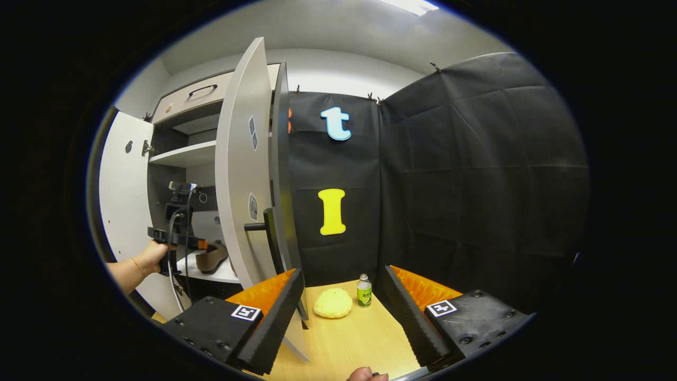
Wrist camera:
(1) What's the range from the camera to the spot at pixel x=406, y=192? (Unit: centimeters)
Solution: around 95.0cm
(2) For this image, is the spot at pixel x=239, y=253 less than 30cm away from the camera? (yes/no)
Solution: yes
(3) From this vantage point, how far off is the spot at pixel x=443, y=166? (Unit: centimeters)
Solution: around 69.3cm
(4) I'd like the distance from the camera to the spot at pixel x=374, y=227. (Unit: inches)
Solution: around 46.1in
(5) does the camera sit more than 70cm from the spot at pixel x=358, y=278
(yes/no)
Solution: yes
